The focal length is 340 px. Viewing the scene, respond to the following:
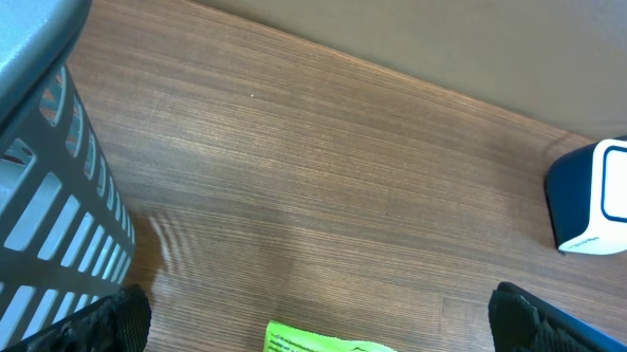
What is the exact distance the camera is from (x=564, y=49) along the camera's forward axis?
38.6cm

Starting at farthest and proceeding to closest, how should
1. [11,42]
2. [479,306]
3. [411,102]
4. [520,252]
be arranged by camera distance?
[411,102] > [520,252] > [479,306] > [11,42]

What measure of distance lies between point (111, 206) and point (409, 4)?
0.35 meters

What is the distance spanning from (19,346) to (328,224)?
1.005 feet

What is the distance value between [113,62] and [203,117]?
117 mm

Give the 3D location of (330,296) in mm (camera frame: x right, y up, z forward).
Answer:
(17, -117, 332)

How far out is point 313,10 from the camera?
414mm

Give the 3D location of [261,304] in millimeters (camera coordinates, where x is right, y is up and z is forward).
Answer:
(-48, -119, 317)

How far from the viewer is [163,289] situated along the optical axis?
0.30 meters

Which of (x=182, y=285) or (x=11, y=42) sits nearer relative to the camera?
(x=11, y=42)

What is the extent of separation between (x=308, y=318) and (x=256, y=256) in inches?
3.01

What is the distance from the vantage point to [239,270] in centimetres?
32.5

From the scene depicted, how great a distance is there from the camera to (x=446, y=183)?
0.41 m

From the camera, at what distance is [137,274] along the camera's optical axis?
306mm

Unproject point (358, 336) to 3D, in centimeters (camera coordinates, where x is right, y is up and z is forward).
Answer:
(4.3, -15.4, 32.4)

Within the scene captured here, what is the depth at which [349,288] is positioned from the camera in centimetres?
33.9

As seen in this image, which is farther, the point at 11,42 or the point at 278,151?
the point at 278,151

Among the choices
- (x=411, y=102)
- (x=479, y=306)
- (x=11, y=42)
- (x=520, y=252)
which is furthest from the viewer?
(x=411, y=102)

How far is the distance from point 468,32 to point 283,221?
0.993 ft

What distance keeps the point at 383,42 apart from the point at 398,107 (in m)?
0.08

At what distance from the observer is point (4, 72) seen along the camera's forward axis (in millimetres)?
78

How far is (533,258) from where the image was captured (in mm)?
398

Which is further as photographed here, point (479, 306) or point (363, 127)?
point (363, 127)
